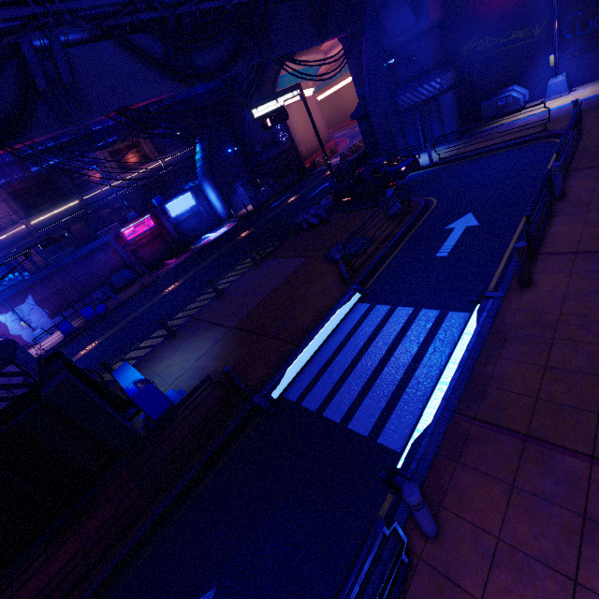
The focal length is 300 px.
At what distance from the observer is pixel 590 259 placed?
6.56 meters

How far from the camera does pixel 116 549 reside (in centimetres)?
591

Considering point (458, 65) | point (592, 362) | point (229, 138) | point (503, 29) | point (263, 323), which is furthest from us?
point (229, 138)

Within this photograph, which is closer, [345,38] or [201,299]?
[201,299]

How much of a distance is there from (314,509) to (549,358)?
15.8 ft

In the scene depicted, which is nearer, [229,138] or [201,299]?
[201,299]

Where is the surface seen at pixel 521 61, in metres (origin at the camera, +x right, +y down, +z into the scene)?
(13.08, -14.02, 17.62)

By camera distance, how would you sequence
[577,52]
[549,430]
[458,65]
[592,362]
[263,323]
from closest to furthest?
[549,430]
[592,362]
[263,323]
[577,52]
[458,65]

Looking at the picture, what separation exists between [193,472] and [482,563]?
552 centimetres

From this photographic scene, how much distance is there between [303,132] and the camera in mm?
38562

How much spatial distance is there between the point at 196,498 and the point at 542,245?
33.1ft

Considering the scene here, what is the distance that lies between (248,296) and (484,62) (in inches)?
818

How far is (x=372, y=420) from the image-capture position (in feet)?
19.5

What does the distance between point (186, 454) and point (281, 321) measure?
188 inches

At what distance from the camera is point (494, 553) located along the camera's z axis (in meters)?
3.59

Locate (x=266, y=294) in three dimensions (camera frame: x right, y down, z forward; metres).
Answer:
(-1.41, -0.22, 12.68)

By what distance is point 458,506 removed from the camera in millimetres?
4105

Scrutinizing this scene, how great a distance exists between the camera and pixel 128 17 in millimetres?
8734

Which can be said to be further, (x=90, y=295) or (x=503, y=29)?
(x=90, y=295)

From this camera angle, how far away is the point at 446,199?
42.2 ft

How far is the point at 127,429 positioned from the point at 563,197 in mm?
14067

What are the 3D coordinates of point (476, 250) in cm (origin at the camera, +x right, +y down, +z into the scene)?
(533, -148, 899)

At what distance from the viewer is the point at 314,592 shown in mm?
4195
